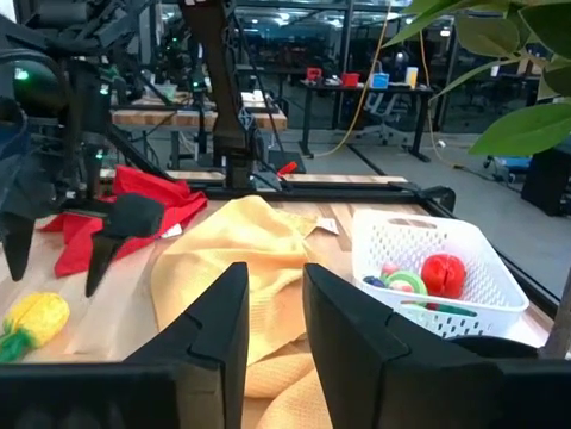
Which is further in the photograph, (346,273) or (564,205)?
(564,205)

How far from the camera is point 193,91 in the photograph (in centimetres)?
182.8

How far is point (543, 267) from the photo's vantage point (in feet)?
8.030

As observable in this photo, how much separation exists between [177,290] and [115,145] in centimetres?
41.9

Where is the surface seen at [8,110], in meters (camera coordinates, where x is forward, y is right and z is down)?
(0.261, -0.201, -0.076)

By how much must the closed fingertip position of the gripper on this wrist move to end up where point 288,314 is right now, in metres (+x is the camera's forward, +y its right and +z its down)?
(0.281, 0.002, 0.081)

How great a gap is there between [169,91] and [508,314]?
1928 mm

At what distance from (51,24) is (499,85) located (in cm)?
549.7

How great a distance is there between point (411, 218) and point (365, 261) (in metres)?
0.082

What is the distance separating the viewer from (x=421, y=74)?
3918 mm

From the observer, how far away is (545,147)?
0.488ft

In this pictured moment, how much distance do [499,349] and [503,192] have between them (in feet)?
12.820

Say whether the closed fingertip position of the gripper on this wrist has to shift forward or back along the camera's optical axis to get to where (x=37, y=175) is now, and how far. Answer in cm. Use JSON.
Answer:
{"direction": "forward", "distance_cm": 16.4}

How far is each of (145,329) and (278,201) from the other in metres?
0.415

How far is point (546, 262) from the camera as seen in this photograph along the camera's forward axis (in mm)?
2500

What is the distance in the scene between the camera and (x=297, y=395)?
0.299 m

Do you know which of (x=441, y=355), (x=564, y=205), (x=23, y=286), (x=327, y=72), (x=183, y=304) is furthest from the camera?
(x=327, y=72)

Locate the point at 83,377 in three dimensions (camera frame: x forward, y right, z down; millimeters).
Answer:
(34, -19, 15)

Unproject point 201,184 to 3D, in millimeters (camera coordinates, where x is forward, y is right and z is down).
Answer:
(778, -172, -62)

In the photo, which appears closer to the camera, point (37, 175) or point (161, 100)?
point (37, 175)

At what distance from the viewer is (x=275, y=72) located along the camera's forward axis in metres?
4.221

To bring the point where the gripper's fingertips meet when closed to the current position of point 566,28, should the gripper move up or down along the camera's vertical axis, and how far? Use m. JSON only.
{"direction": "up", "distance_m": 0.066}

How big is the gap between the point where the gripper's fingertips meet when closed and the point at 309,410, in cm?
22.6

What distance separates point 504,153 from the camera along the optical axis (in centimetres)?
15.6

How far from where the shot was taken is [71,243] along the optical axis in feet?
1.646

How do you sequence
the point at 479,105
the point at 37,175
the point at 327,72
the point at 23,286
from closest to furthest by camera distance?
the point at 37,175 < the point at 23,286 < the point at 327,72 < the point at 479,105
